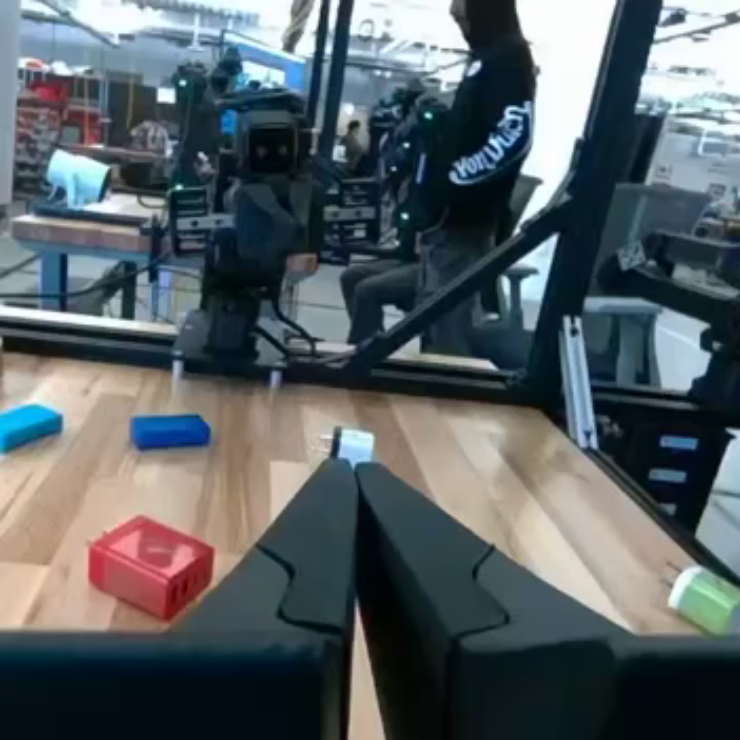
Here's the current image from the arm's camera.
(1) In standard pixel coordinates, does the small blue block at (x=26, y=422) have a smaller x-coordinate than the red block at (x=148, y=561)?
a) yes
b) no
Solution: a)
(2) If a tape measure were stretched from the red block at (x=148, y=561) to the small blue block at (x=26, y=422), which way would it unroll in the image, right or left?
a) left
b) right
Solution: a)
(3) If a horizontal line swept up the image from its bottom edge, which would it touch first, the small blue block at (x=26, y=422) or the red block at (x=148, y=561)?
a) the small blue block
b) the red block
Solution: b)
